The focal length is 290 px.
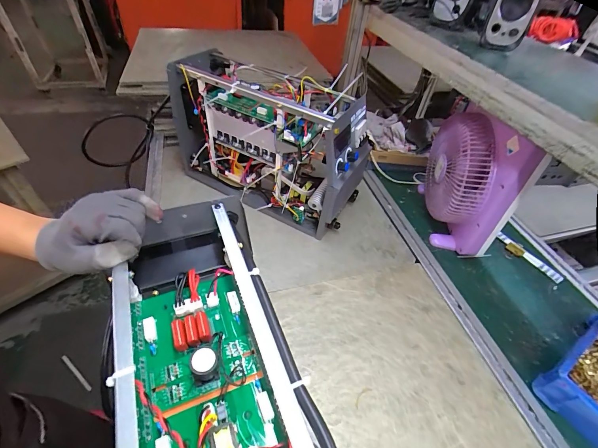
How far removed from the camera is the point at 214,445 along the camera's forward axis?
0.232 metres

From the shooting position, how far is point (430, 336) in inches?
23.32

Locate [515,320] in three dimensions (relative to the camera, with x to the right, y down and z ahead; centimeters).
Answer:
(46.5, 20.7, 63.3)

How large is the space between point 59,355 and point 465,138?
5.510 feet

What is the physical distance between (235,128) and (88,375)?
1.225 metres

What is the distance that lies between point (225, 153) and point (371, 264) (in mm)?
507

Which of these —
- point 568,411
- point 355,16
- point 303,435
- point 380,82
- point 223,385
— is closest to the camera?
point 303,435

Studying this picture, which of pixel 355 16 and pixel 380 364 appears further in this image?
pixel 355 16

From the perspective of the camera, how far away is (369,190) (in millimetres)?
903

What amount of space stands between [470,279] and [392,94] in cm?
94.6

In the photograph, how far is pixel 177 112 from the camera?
2.603 ft

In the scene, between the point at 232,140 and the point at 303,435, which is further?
the point at 232,140

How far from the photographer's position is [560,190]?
998 millimetres

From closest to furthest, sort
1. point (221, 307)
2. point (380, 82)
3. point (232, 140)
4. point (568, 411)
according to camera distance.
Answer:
point (221, 307), point (568, 411), point (232, 140), point (380, 82)

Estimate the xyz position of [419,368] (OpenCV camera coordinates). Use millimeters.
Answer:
(223, 269, 546)

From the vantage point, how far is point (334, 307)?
0.619m

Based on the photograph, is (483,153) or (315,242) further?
(315,242)

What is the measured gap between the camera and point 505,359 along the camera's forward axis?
585 mm

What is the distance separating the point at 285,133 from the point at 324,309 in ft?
1.227

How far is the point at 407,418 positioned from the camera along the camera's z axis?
0.490m

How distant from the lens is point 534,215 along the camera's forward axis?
0.879 metres

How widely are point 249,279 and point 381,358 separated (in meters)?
0.376

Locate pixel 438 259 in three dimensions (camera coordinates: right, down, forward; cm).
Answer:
(35.0, 8.9, 74.1)
